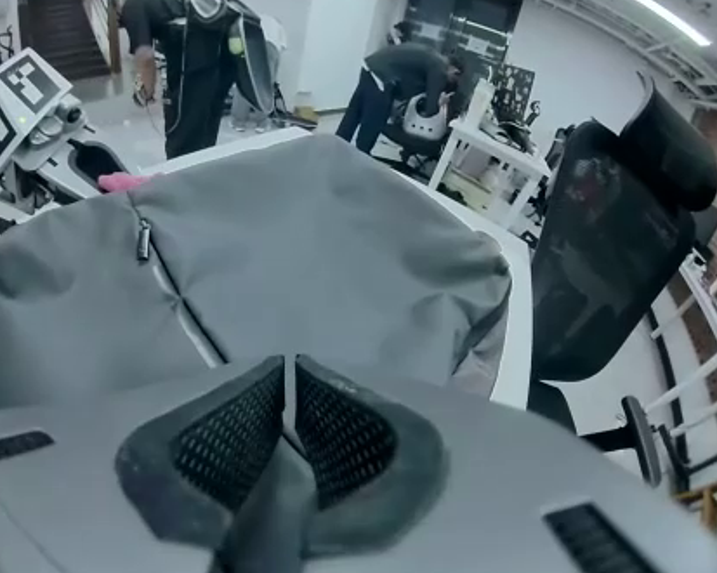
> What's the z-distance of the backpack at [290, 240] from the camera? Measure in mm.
That's 211 millimetres.
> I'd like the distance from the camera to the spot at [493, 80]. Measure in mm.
It's about 1171 millimetres away.
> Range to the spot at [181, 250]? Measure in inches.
About 6.3 inches.
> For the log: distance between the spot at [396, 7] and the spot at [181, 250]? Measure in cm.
About 512.0 centimetres apart.
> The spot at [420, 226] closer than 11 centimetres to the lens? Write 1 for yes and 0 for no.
0
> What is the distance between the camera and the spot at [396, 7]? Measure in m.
2.832 metres from the camera.
